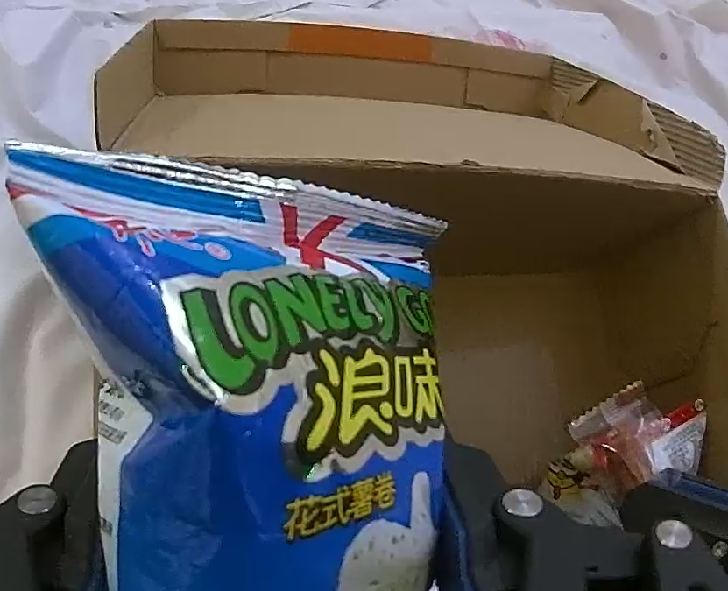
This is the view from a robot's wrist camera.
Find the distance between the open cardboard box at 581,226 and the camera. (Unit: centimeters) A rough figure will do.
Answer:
Looks like 25 centimeters.
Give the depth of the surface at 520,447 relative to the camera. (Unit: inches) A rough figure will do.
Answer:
It's 11 inches away.
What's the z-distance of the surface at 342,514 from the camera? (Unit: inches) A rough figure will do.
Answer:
Estimated at 3 inches.
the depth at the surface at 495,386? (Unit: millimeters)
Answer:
276 millimeters, roughly.
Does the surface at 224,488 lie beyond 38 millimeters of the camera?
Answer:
yes
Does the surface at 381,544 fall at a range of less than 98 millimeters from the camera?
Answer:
yes
